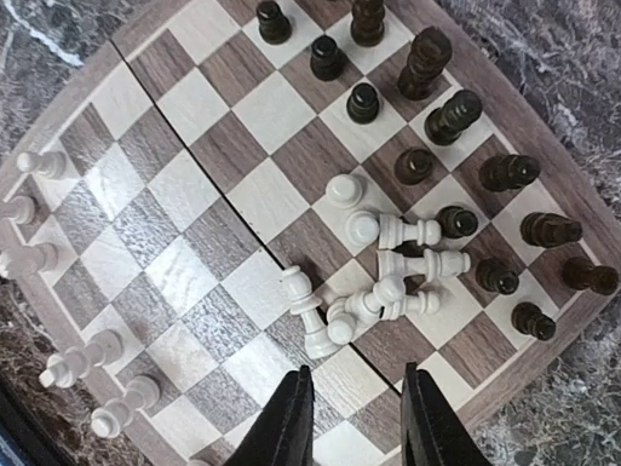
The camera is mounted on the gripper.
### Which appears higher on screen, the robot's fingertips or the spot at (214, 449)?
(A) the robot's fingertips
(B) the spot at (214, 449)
A

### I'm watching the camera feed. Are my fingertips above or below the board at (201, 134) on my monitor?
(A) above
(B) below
B

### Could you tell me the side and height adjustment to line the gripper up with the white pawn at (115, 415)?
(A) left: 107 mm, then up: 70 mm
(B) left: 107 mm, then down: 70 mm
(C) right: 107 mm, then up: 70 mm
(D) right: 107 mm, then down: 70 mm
B

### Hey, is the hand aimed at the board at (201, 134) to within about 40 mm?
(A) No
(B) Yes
A

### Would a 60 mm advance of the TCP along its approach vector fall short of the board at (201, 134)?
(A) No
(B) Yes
B

